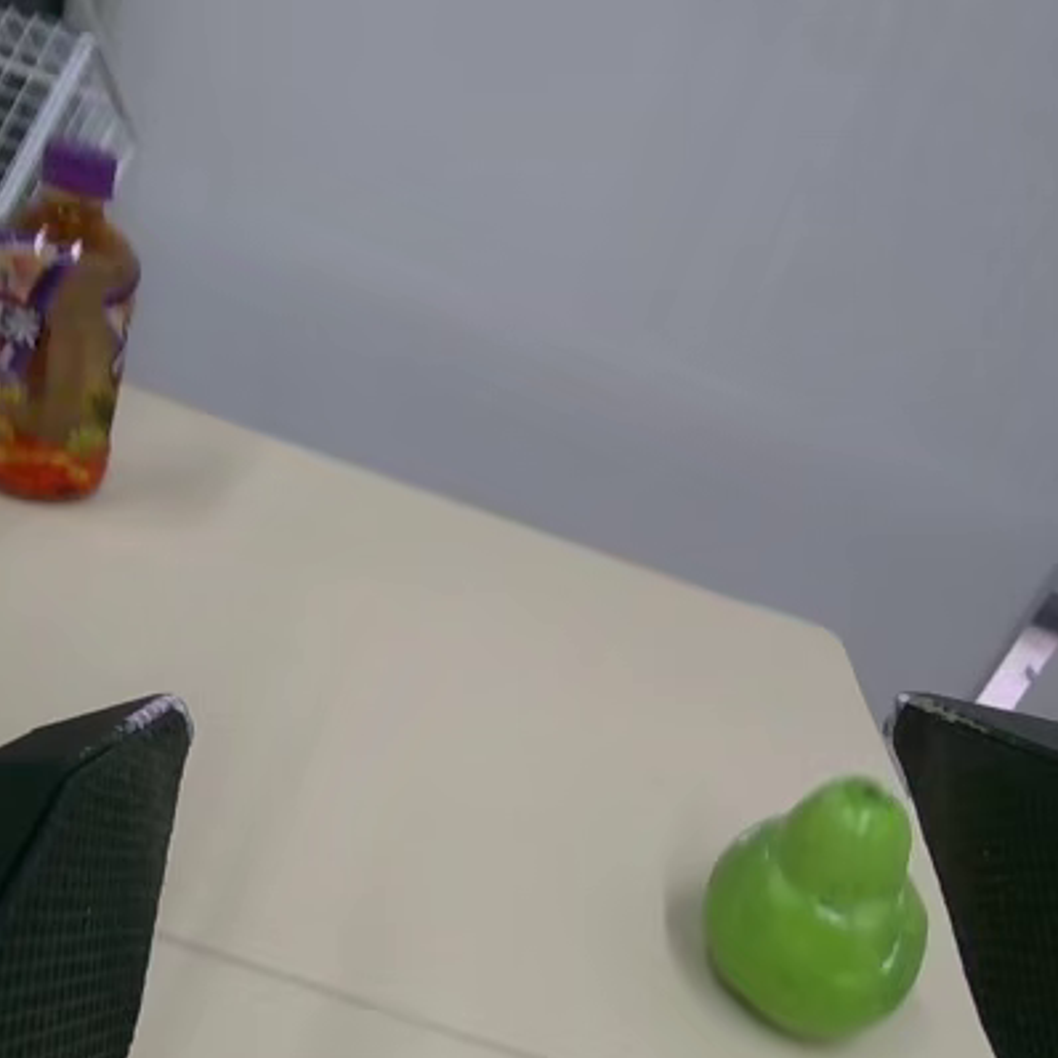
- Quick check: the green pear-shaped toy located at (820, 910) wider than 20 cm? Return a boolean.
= false
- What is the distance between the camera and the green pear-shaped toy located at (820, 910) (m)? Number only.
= 0.307
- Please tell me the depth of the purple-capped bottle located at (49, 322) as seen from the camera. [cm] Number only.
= 43.0
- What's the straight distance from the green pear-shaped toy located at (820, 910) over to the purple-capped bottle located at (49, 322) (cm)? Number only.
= 37.2
